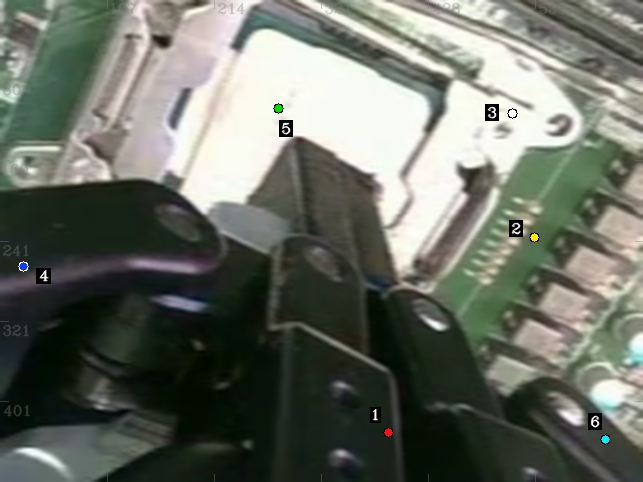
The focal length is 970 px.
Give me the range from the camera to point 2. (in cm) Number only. 21.7
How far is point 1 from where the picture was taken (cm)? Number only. 9.1
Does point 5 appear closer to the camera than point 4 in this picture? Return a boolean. False
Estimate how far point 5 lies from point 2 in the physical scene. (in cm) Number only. 6.7
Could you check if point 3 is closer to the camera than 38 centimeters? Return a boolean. True
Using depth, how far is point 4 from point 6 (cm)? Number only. 7.1
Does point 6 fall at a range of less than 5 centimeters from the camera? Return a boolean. False
